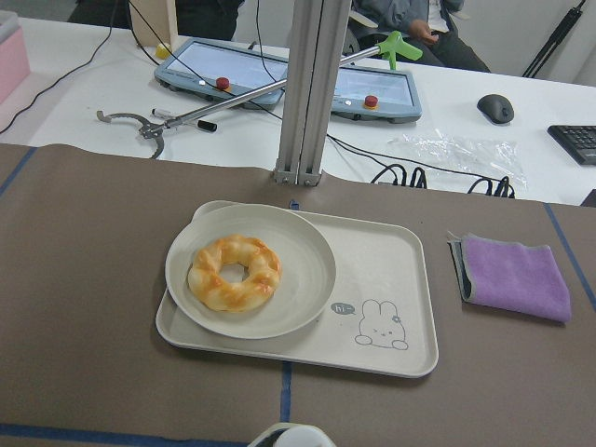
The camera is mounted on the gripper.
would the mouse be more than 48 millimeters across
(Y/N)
Y.

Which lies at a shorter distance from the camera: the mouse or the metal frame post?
The metal frame post.

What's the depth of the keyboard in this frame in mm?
964 millimeters.

